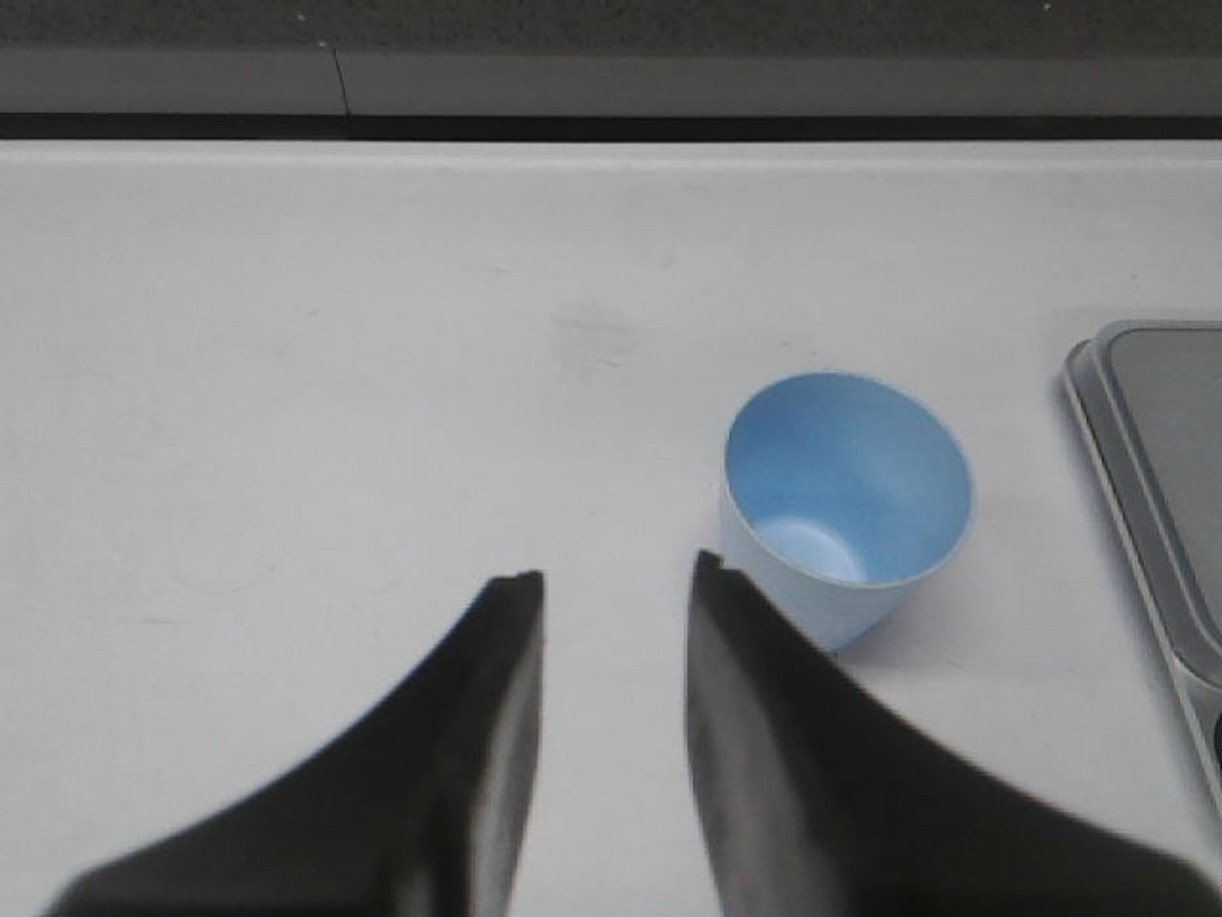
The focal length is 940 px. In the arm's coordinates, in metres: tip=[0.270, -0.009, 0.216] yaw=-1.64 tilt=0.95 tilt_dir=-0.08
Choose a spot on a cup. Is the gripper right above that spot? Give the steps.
Cup: pixel (846, 495)
Spot straight below the gripper: (573, 908)
Error right in the image ≈ 0.094 m
Error up in the image ≈ 0.132 m
Image right, in the arm's axes = (cos(yaw), sin(yaw)) = (cos(-1.64), sin(-1.64)) = (-0.069, -0.998)
Image up, in the arm's axes = (-sin(yaw), cos(yaw)) = (0.998, -0.069)
Move = error right · image right + error up · image up = 0.094 · (-0.069, -0.998) + 0.132 · (0.998, -0.069) = (0.125, -0.103) m
Target = tip + move = (0.270, -0.009) + (0.125, -0.103) = (0.395, -0.112) m
Distance to move = √(0.125² + (-0.103)²) = 0.162 m
Lined up (within 0.02 m)? 0.162 ≥ 0.02, so no
